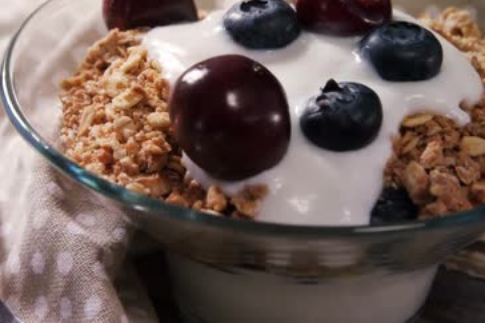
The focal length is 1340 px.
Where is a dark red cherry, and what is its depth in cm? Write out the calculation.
Location: (231, 116)
Edges: (193, 66), (268, 167)
Size in the image = sqrt((268 - 193)^2 + (167 - 66)^2) = 126 px
Actual size: about 2.4 cm
Distance from the camera = focal length * actual size / size in the image = 1340 * 2.4 / 126 = 25.5 cm
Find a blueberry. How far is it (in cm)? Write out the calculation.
Location: (403, 52)
Edges: (360, 43), (441, 60)
Size in the image = sqrt((441 - 360)^2 + (60 - 43)^2) = 83 px
Actual size: about 1.7 cm
Distance from the camera = focal length * actual size / size in the image = 1340 * 1.7 / 83 = 27.4 cm
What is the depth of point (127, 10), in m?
0.307
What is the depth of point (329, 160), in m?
0.258
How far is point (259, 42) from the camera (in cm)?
28.6
